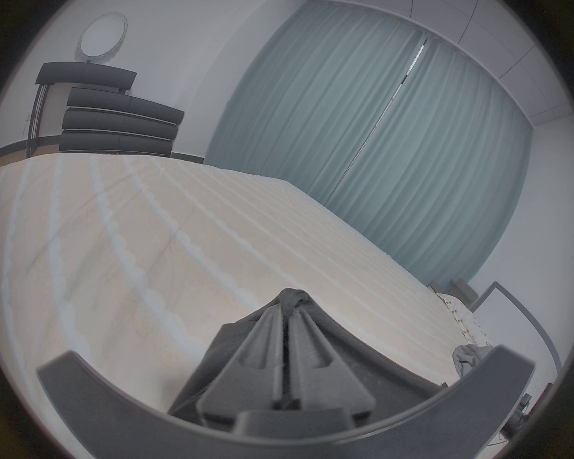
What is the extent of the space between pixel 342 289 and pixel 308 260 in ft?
0.29

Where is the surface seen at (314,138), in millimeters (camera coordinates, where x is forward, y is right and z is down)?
(1264, 248, -823)

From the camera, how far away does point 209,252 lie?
185 mm

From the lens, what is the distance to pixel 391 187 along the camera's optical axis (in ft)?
3.63

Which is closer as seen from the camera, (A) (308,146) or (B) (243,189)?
(B) (243,189)

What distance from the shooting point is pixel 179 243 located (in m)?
0.17

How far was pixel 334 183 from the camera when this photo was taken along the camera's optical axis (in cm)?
128.8

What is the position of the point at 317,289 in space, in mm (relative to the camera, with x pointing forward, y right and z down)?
(241, 50, 97)

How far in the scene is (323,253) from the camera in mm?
372

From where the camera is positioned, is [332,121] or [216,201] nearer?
[216,201]

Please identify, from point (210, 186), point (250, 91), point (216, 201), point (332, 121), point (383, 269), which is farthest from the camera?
point (250, 91)

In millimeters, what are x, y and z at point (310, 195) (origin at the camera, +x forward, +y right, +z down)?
(1396, 216, -314)

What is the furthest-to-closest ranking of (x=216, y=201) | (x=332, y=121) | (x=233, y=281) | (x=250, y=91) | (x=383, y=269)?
(x=250, y=91)
(x=332, y=121)
(x=383, y=269)
(x=216, y=201)
(x=233, y=281)

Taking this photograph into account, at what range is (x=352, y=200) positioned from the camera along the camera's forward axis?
1259mm

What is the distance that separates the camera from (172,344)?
0.08 m

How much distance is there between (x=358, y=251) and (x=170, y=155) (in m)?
2.06

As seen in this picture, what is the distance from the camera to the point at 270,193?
59.3cm

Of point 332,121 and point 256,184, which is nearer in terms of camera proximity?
point 256,184

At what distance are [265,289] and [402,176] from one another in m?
1.40

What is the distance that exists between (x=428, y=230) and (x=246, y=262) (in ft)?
4.99

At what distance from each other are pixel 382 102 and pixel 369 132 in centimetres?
32.6

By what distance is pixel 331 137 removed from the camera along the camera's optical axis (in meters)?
1.21

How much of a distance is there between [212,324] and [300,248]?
239 millimetres
